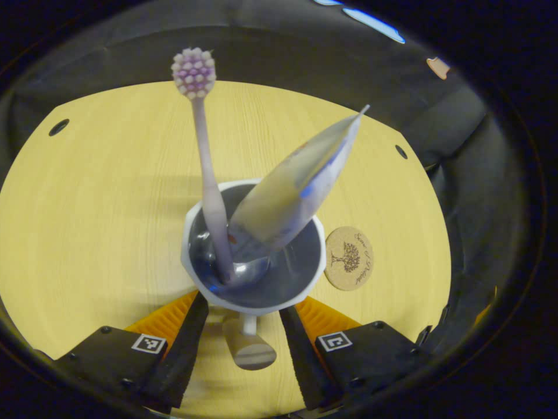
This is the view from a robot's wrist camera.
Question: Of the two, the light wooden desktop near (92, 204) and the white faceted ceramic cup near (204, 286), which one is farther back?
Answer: light wooden desktop

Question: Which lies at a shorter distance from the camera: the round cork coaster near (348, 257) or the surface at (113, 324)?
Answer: surface at (113, 324)

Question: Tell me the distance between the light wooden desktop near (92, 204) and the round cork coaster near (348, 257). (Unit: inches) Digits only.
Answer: 13.7

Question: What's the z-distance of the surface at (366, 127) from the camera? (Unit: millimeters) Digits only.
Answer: 438

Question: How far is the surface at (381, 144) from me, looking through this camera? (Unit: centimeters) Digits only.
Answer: 42.8

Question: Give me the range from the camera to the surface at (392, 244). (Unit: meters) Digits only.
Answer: 0.290

